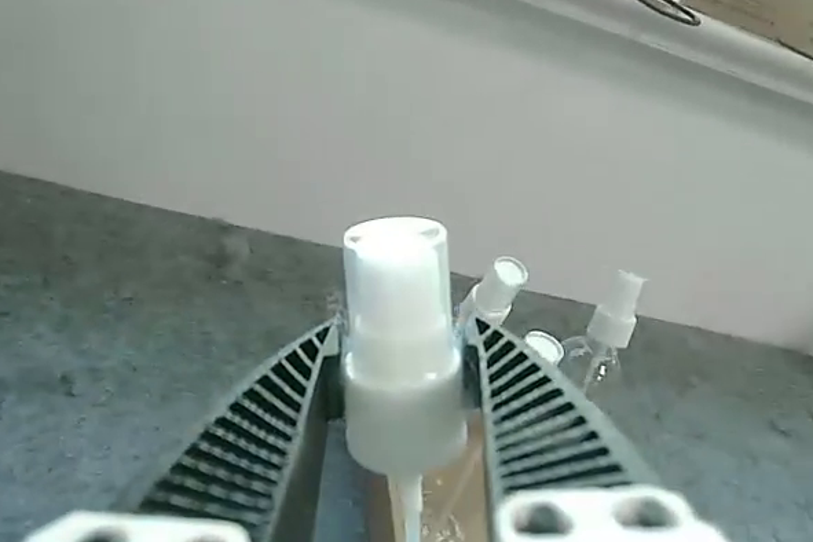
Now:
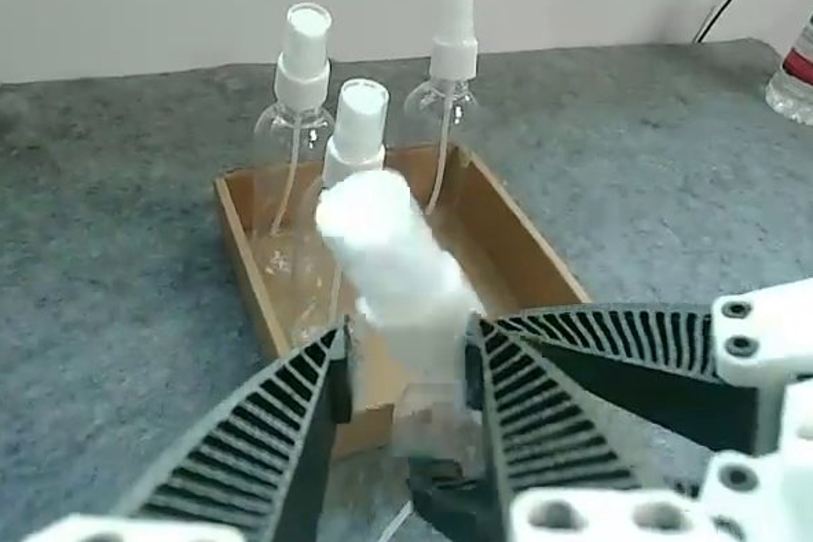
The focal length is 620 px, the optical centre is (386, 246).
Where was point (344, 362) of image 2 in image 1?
on the gripper
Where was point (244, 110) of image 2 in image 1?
hidden
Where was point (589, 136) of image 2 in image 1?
[713, 424]
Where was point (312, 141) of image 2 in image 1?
hidden
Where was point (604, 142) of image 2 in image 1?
[727, 435]
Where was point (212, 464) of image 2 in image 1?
on the gripper
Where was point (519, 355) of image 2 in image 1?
on the gripper
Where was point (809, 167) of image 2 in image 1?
out of view
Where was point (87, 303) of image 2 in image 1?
hidden
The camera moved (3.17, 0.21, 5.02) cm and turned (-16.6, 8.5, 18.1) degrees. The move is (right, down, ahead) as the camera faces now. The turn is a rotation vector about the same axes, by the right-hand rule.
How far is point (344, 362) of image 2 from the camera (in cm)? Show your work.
Match in image 1: it moves with the camera, so can't triangulate
Estimated depth ≈ 11.8 cm
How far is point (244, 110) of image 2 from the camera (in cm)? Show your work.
Match in image 1: hidden, so can't triangulate
Estimated depth ≈ 43.7 cm
